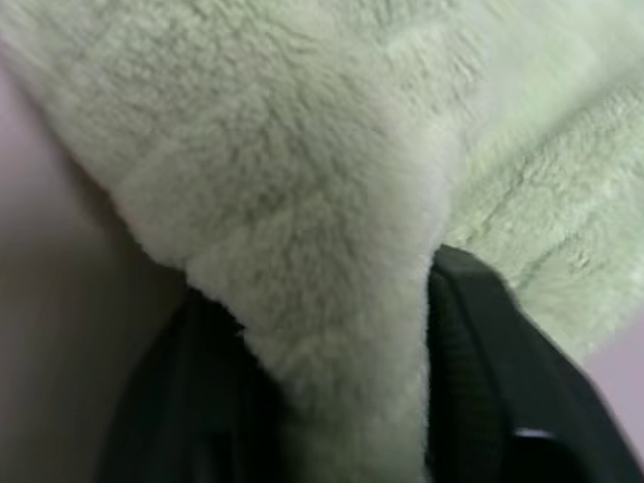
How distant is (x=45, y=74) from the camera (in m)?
0.070

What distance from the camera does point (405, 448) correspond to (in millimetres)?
68

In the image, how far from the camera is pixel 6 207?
7.9cm

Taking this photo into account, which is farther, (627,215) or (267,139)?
(627,215)

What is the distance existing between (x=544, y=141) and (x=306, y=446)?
0.068 metres

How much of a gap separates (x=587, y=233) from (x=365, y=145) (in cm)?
6.1

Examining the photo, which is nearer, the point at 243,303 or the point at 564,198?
the point at 243,303

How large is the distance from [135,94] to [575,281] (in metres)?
0.077

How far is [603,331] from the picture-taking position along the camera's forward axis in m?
0.106

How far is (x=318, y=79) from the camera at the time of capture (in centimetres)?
6.2

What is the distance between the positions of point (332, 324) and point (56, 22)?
0.153 feet

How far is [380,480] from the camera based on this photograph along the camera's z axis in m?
0.068

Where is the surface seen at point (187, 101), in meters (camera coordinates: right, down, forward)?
(-0.014, -0.015, 0.062)

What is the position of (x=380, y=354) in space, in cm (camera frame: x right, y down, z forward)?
(0.6, 1.2, 6.4)

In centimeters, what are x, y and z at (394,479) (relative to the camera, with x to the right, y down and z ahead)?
(0.8, 2.6, 6.9)

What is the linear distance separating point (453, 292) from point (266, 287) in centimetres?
2.1

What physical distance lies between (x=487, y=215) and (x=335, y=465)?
1.94 inches

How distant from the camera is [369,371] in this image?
64mm

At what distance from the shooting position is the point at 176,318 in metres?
0.064

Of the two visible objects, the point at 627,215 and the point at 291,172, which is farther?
the point at 627,215

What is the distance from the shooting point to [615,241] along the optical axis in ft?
0.358
